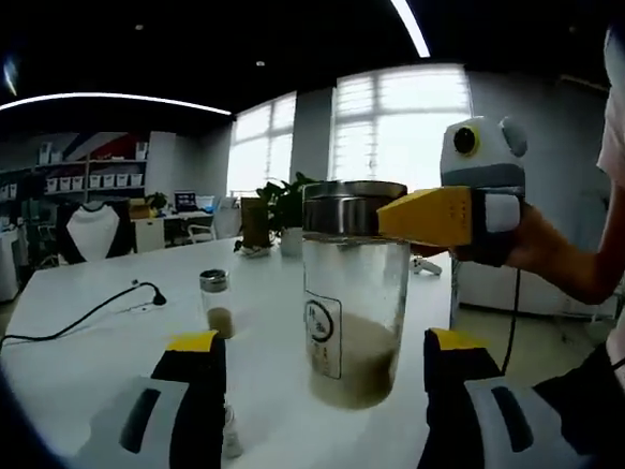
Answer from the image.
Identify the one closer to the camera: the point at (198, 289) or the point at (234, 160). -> point at (198, 289)
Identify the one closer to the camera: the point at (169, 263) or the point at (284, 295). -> point at (284, 295)
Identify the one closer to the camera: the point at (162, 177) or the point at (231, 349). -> point at (231, 349)
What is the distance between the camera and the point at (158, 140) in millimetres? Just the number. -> 3787
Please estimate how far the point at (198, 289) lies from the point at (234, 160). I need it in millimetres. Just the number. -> 4995
